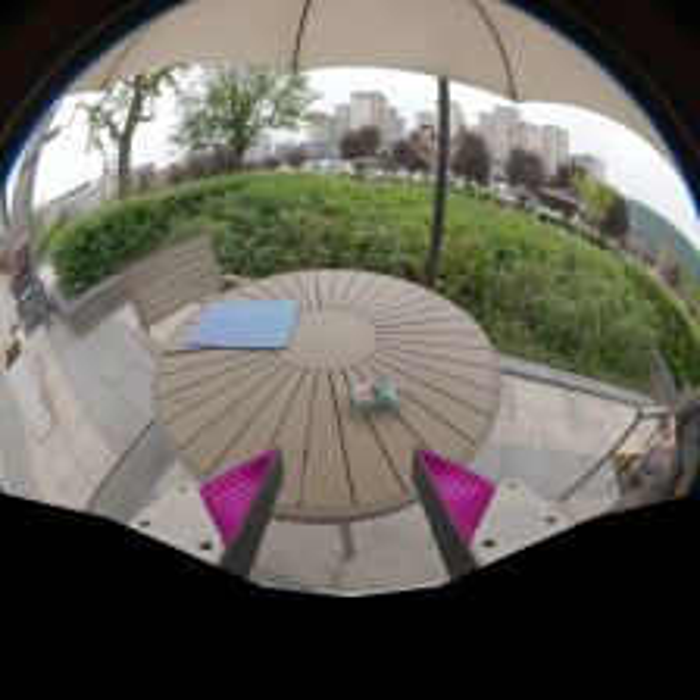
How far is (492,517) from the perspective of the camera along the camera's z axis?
0.076 meters

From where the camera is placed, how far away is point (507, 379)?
1.647m

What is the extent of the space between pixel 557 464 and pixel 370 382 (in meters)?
1.406

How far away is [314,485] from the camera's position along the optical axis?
34.3cm

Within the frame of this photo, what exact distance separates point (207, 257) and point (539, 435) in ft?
6.646

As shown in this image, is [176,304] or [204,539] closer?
[204,539]

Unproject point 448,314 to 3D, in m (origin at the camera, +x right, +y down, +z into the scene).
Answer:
(0.272, -0.097, 0.723)

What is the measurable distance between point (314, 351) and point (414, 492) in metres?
0.348

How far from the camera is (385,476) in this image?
35.5 centimetres

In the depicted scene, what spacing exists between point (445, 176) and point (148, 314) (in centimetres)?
137.4

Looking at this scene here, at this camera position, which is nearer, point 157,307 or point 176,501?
point 176,501

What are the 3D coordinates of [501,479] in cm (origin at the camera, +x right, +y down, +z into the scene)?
(73.8, 63.8, 107.3)

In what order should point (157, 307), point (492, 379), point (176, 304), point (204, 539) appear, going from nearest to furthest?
point (204, 539) < point (492, 379) < point (157, 307) < point (176, 304)

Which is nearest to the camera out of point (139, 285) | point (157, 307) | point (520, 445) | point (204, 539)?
point (204, 539)

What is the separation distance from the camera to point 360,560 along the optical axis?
0.822 metres

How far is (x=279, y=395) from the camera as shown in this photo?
0.473m

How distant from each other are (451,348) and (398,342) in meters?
0.124

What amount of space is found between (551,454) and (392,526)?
39.04 inches

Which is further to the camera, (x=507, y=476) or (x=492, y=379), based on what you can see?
(x=507, y=476)

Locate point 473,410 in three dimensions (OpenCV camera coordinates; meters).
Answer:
(0.221, 0.111, 0.449)

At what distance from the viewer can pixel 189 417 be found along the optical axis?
41.0 cm

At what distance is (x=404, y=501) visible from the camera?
323mm

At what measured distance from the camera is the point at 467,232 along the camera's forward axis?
175.0cm
